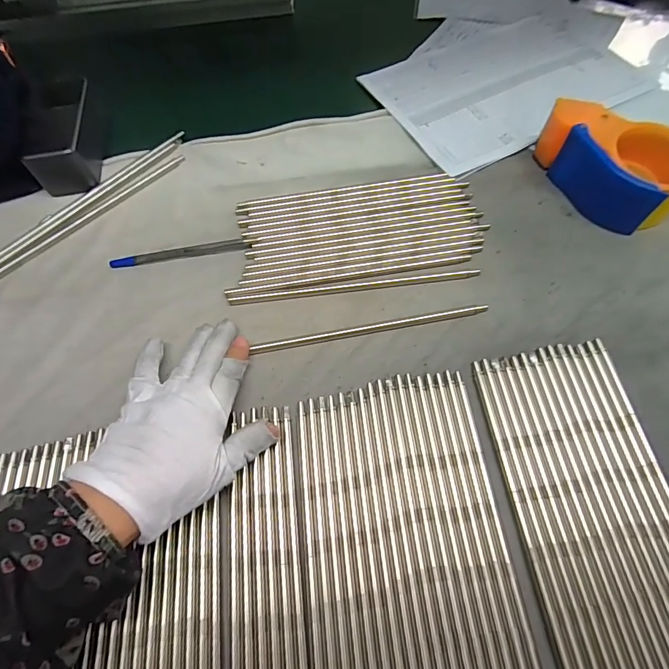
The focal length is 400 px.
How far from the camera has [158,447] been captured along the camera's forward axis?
0.817 feet

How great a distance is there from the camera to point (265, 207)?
40.6cm

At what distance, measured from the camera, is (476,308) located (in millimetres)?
343

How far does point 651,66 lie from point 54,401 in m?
0.719

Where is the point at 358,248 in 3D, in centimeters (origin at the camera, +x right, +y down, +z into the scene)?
(2.3, -8.2, 37.6)

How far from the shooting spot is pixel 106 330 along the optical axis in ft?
1.163

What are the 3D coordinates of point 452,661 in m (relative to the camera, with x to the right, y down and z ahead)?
(0.070, 0.192, 0.240)

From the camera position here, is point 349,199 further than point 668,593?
Yes

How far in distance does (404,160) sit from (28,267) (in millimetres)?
395

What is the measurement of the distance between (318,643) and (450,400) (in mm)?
179

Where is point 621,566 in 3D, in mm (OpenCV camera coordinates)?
(184, 148, 257)

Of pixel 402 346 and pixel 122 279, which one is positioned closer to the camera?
pixel 402 346

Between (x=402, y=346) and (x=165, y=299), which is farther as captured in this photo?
(x=165, y=299)

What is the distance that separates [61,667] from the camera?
21.6 cm

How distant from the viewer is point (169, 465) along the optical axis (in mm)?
244

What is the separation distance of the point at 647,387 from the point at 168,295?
1.352ft

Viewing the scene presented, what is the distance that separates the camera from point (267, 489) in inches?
11.31

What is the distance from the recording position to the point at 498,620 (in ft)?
0.810

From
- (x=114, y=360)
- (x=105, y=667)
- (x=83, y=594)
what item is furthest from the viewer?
(x=114, y=360)

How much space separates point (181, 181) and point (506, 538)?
17.42 inches

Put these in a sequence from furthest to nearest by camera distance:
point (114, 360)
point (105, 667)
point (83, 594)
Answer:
point (114, 360), point (105, 667), point (83, 594)

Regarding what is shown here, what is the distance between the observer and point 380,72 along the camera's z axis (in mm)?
501

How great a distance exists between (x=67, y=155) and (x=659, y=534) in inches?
22.97
